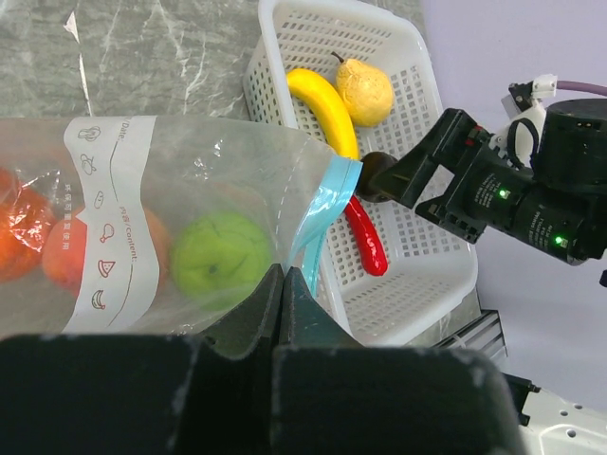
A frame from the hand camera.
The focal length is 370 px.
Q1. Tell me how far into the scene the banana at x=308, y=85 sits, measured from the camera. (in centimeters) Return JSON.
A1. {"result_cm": 42.8}

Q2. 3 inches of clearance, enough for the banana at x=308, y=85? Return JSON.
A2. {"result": true}

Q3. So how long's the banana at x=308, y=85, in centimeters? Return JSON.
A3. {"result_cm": 12.3}

